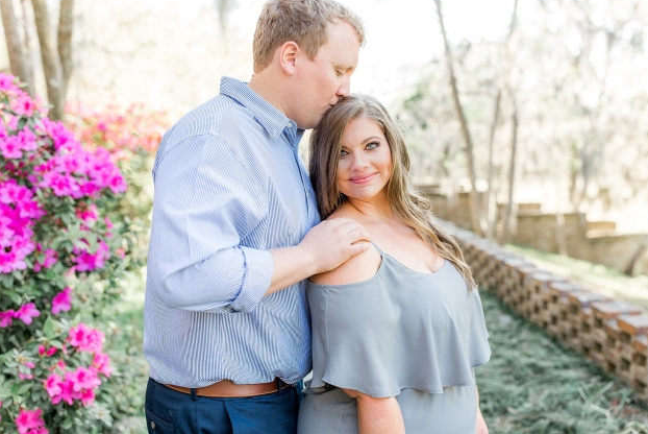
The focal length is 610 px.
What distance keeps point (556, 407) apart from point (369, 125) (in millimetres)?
2587

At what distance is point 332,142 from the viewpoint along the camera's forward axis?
166cm

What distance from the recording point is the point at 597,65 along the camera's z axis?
9.33 meters

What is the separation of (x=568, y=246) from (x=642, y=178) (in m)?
2.03

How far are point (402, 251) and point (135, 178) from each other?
168 inches

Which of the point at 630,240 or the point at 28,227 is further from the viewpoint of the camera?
the point at 630,240

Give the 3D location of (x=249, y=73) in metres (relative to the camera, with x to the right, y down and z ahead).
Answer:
(-1.24, -2.38, 10.23)

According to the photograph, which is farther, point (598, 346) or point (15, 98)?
point (598, 346)

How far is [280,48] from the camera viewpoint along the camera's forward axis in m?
1.58

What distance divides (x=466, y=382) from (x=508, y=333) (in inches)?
138

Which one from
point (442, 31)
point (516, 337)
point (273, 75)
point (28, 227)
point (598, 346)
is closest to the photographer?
point (273, 75)

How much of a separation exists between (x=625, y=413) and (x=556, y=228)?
893cm

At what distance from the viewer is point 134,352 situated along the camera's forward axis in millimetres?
4203

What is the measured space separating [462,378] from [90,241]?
1.76 meters

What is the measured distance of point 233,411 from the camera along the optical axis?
151 centimetres

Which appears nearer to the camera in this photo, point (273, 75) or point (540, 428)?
point (273, 75)

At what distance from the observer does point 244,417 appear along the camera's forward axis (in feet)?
4.98

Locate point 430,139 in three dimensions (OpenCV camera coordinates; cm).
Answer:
(200, -145, 1147)

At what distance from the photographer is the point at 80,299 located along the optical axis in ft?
10.0

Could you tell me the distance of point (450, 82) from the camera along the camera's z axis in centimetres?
742

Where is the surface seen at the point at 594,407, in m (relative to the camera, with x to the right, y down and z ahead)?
(1.49, 1.05, 3.35)

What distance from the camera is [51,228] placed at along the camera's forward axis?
2.71 m

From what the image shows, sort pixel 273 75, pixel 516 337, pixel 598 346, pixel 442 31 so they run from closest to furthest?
pixel 273 75 → pixel 598 346 → pixel 516 337 → pixel 442 31
